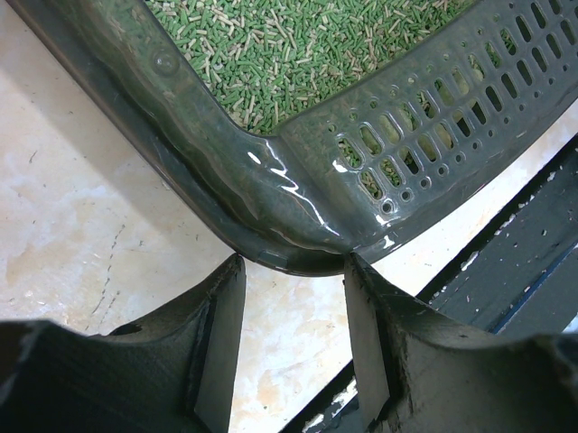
The point at (551,262) is at a depth of 11 inches.
Between the point at (116,322) and the point at (430,317), the one more in the foreground is the point at (430,317).
The point at (391,308) is at a depth of 3 inches.
The z-distance from the camera to the point at (221,291) is 4 inches.
In camera coordinates, the point at (415,192) has a depth of 6 inches.
The distance separating the point at (116,322) and the point at (551,262) is roughly 12 inches.
